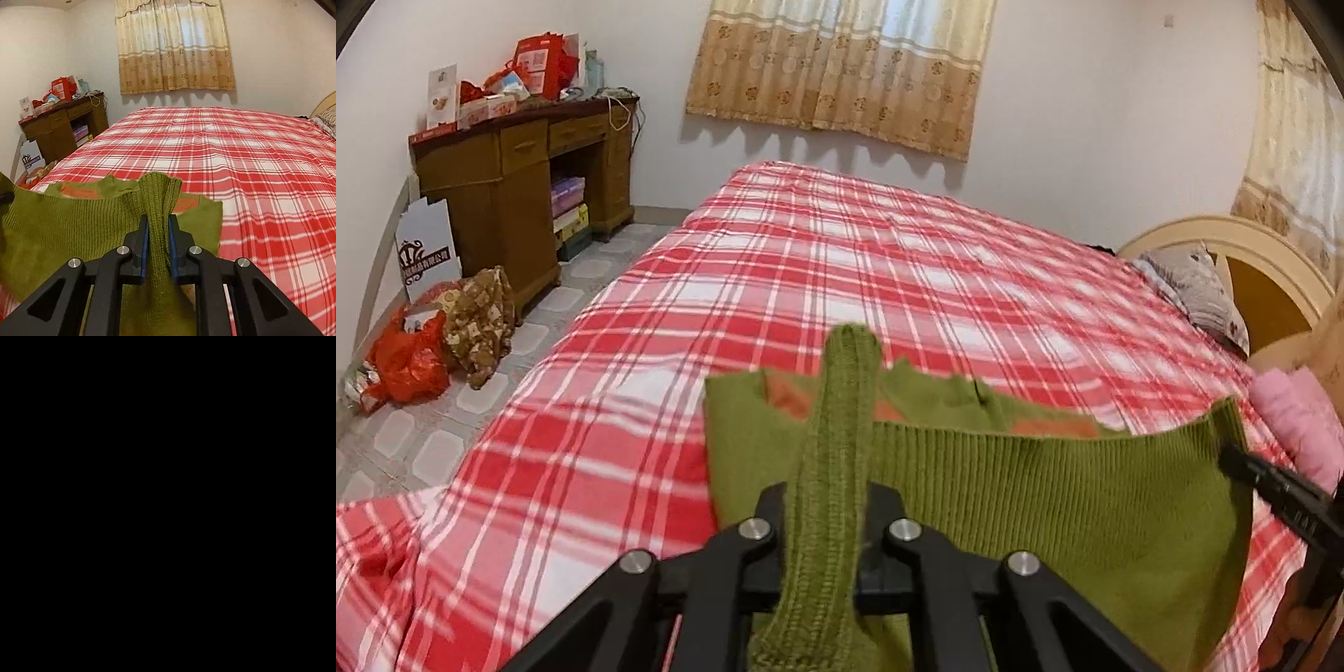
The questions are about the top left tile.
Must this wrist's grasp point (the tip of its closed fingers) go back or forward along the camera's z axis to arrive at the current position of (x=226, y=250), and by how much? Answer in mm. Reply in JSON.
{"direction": "forward", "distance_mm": 85}

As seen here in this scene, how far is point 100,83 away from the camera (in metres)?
1.906

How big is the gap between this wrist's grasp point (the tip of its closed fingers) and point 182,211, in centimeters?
15.8

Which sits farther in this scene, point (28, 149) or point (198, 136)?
point (28, 149)

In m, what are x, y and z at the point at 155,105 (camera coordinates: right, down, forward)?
(-0.154, -0.842, 1.998)

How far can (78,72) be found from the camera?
5.998 feet

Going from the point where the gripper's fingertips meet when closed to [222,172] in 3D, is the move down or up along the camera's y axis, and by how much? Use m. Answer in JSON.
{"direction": "up", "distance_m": 0.035}

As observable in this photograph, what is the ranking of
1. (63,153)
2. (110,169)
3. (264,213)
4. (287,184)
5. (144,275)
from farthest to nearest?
(63,153) → (110,169) → (287,184) → (264,213) → (144,275)

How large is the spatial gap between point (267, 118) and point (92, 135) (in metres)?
2.014

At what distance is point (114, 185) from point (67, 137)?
1487mm

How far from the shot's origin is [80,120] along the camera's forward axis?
1769 mm

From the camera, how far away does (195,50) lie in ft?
4.925

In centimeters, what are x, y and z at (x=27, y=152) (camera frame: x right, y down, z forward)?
(-153.6, -20.7, 121.7)

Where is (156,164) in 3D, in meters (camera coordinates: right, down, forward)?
(-0.032, -0.009, 0.437)

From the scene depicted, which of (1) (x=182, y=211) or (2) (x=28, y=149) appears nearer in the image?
(1) (x=182, y=211)

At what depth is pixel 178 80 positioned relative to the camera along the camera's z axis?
1720 mm

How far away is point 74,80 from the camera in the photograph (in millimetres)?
1656

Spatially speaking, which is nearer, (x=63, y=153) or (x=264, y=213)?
(x=264, y=213)

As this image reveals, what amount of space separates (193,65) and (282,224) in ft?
6.308

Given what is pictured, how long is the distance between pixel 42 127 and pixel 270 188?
5.789 feet

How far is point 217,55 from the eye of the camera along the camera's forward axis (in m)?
1.478

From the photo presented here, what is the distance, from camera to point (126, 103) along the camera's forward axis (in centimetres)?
203.6

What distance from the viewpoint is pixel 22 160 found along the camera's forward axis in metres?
1.212

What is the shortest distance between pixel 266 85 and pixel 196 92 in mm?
958

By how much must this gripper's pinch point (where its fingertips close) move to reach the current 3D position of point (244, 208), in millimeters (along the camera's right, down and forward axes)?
(155, 31, 142)

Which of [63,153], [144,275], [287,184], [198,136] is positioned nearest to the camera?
[144,275]

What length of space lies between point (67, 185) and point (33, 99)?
1868 millimetres
